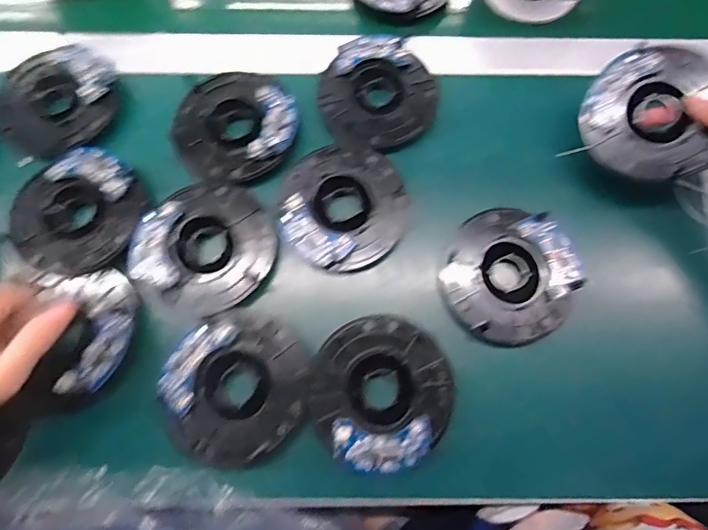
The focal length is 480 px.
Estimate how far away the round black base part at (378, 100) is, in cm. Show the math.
Edges: (317, 93), (439, 94)
True span ≈ 10.5 cm
Apparent span = √((439 − 317)² + (94 − 93)²) = 122 px
Distance = focal length × true span ÷ apparent span = 480 × 10.5 ÷ 122 = 41.3 cm
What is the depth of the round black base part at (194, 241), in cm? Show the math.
Edges: (128, 250), (278, 250)
True span ≈ 11.6 cm
Apparent span = 278 − 128 = 150 px
Distance = focal length × true span ÷ apparent span = 480 × 11.6 ÷ 150 = 37.1 cm
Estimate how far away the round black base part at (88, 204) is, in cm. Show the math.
Edges: (10, 210), (148, 209)
True span ≈ 10.7 cm
Apparent span = √((148 − 10)² + (210 − 209)²) = 138 px
Distance = focal length × true span ÷ apparent span = 480 × 10.7 ÷ 138 = 37.2 cm
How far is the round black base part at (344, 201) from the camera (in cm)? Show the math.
Edges: (278, 209), (410, 209)
True span ≈ 10.5 cm
Apparent span = 410 − 278 = 132 px
Distance = focal length × true span ÷ apparent span = 480 × 10.5 ÷ 132 = 38.2 cm
